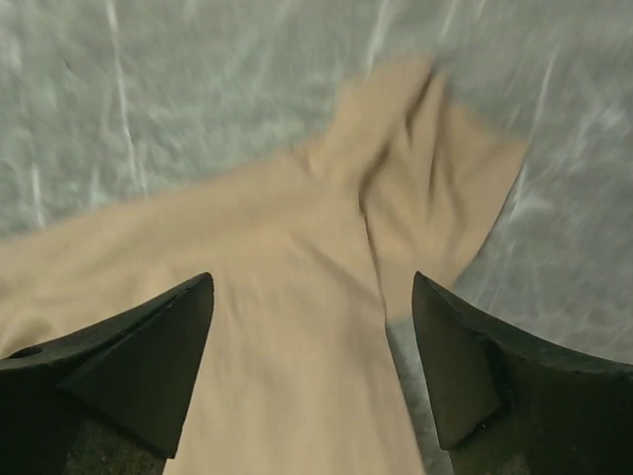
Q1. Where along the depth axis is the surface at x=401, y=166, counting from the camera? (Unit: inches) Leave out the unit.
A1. 10.4

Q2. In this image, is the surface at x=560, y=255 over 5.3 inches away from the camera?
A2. yes

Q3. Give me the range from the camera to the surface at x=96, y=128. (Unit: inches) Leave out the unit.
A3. 12.6

